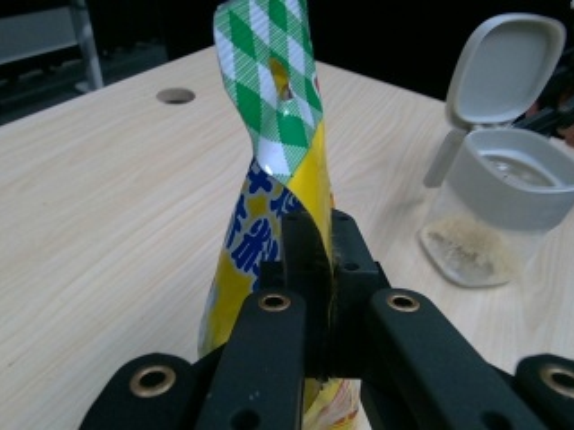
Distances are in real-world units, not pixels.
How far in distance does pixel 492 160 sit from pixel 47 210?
369 mm

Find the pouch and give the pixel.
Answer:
[280,180]

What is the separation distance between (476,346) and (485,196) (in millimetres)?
106

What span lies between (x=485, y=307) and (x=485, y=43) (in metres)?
0.192

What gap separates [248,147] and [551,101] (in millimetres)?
307

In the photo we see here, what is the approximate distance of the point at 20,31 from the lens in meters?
1.511

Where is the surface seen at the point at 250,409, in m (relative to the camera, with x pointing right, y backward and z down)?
(-0.005, -0.048, 0.024)

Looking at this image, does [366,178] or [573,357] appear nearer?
[573,357]

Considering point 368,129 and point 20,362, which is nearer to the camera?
point 20,362

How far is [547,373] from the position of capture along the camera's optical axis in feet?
0.185

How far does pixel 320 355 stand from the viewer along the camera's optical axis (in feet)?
0.272

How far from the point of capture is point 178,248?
0.312m

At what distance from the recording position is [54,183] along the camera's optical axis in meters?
0.354

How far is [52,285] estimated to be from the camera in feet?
0.894

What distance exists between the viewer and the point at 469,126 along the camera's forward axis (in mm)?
302

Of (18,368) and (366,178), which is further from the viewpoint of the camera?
(366,178)

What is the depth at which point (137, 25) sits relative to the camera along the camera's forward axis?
90.35 inches

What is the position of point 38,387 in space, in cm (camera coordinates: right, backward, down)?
(-14.4, -22.1, 10.0)
